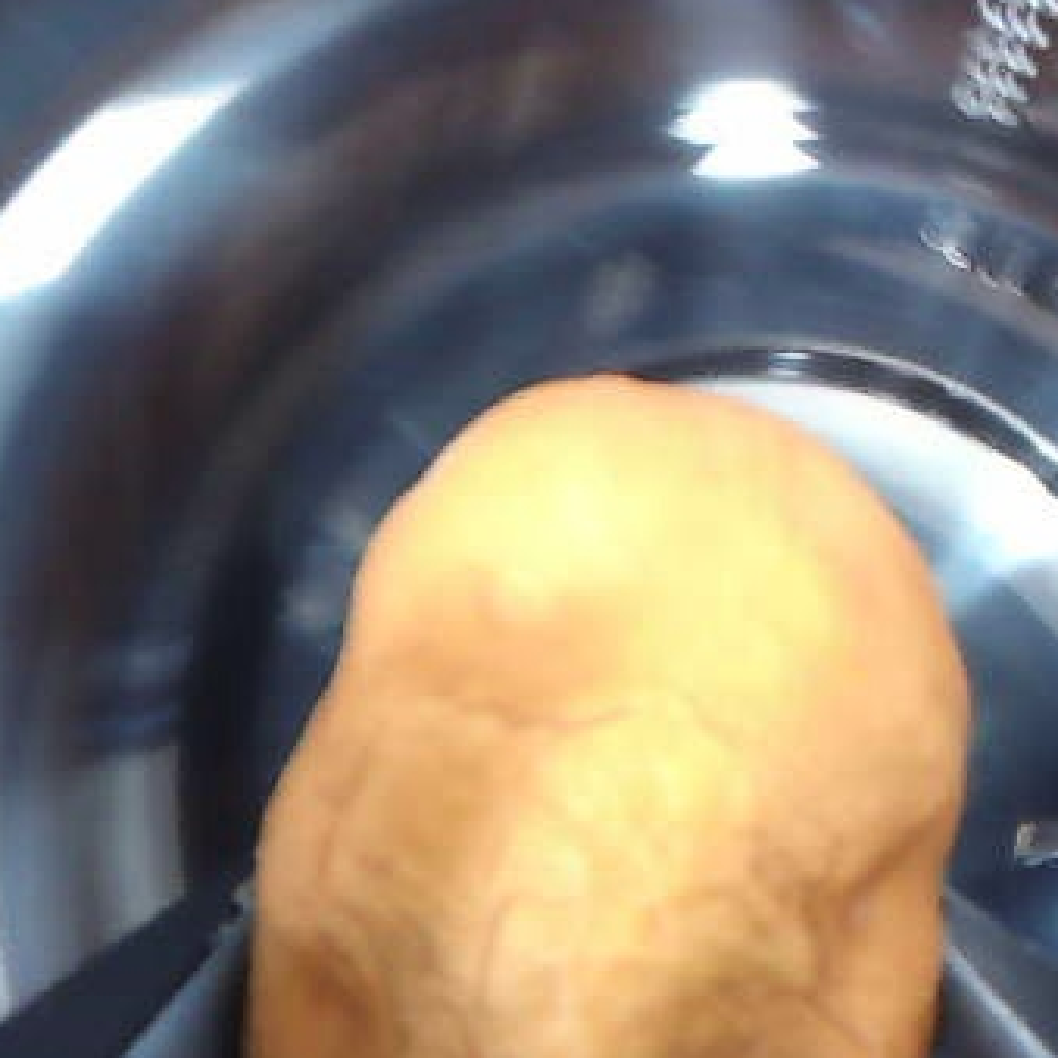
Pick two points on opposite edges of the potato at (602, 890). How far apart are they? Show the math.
Actual span ≈ 5.2 cm
Edges: (261, 846), (945, 935)
Span in pixels = √((945 − 261)² + (935 − 846)²) = 690 px
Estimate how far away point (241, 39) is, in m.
0.140
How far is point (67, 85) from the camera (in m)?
0.140
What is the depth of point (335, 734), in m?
0.100
